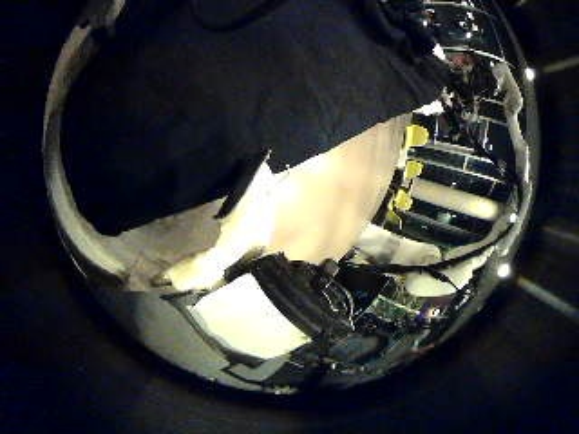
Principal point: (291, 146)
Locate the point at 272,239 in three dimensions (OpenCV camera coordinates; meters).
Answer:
(-0.017, 0.083, 0.107)

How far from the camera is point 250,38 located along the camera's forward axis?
6.2 centimetres

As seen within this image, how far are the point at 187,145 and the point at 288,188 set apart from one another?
0.079 meters

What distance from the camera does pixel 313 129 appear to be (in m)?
0.103

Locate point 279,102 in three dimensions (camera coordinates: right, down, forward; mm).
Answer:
(-7, -27, 81)

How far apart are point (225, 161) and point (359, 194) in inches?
8.29

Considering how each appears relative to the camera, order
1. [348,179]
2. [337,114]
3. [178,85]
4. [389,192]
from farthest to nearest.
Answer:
[389,192], [348,179], [337,114], [178,85]

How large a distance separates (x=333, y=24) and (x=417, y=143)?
3.334 m

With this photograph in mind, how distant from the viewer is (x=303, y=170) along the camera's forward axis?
114 mm

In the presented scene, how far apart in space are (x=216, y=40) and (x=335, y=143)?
0.390ft

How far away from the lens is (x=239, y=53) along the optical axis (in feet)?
0.199

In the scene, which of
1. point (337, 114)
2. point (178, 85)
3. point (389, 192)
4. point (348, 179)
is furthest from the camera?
point (389, 192)

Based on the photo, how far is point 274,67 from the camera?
74mm

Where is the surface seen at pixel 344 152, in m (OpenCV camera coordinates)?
(0.060, 0.007, 0.150)

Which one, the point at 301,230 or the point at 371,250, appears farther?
the point at 371,250

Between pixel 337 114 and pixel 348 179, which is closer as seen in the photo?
pixel 337 114

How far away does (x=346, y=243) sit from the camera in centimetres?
22.7

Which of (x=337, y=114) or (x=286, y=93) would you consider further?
(x=337, y=114)

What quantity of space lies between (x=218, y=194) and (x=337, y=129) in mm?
107

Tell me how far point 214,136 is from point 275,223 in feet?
0.284

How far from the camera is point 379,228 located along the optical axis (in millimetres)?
346

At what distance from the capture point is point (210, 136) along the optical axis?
61 millimetres

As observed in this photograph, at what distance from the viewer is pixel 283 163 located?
9.2 cm
